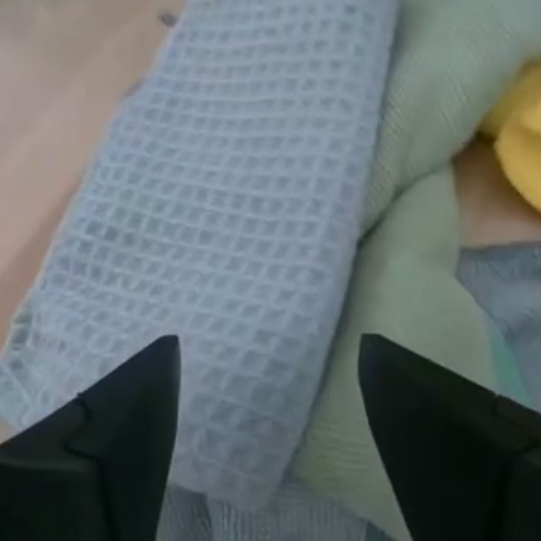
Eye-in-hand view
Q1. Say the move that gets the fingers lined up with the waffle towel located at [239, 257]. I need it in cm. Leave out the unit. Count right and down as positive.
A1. -0.7, -1.0

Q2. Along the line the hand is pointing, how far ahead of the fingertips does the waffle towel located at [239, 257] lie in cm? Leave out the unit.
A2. 4.5

